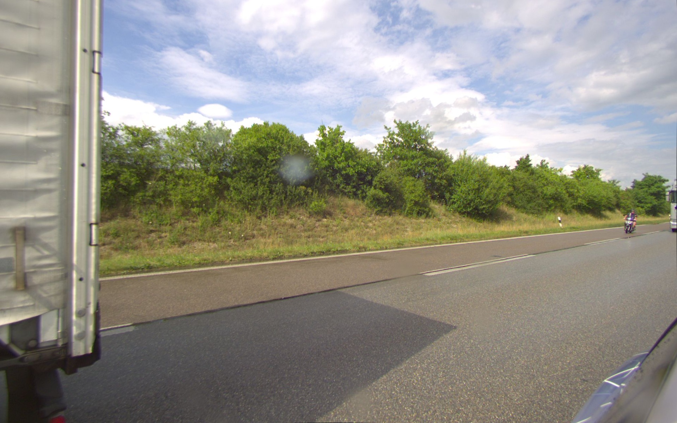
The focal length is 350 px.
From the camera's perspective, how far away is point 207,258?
926cm

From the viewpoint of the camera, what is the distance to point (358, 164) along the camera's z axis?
23485 millimetres

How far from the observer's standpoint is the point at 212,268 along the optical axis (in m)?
8.35

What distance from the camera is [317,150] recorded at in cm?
2166

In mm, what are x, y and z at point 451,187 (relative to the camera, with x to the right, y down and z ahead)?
(10051, -1665, 29986)

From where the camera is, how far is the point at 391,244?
13.7 metres

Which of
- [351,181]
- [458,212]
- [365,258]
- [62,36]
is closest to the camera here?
[62,36]

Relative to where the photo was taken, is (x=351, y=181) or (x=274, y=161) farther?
(x=351, y=181)

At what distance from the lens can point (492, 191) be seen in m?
29.3

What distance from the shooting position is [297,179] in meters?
20.2

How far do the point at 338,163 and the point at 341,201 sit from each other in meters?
3.57

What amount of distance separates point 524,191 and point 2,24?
4378cm

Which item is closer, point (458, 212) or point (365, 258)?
point (365, 258)

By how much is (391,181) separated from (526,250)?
11957 mm

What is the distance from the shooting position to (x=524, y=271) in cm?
842

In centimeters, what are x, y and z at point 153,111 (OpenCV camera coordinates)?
(-86, -44, 168)

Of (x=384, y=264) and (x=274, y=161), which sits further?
(x=274, y=161)

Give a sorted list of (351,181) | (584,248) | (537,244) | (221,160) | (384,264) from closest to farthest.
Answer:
1. (384,264)
2. (584,248)
3. (537,244)
4. (221,160)
5. (351,181)

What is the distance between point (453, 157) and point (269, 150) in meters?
19.1

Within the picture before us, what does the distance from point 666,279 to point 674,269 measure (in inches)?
66.5

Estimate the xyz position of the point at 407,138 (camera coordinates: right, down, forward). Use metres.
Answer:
(6.06, -5.49, 28.88)

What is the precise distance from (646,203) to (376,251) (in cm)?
8772

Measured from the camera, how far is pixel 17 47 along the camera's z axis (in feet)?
4.26
